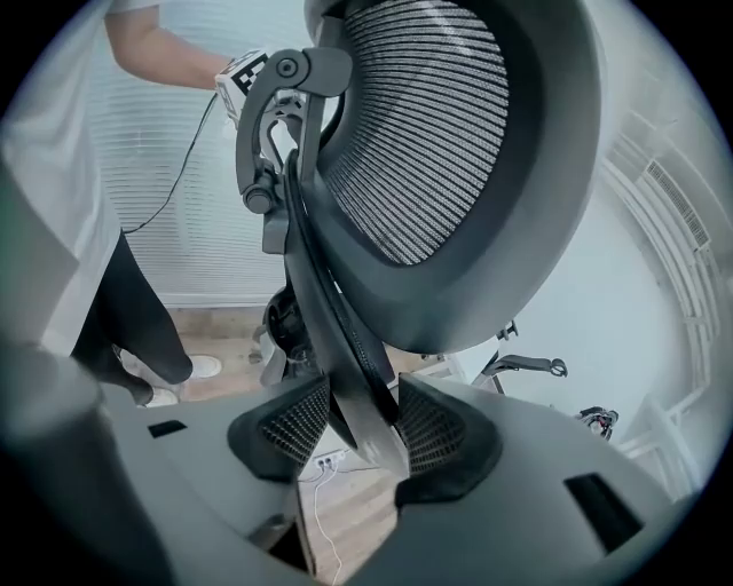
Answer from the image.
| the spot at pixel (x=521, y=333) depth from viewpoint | 1.89 m |
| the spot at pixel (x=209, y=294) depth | 0.89 m |
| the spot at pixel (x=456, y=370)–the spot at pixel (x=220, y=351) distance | 1.24 m |
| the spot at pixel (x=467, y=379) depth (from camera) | 0.62 m |
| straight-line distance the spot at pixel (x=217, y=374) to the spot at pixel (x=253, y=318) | 0.42 m |
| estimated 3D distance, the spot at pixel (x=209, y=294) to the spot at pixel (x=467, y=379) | 1.51 m |
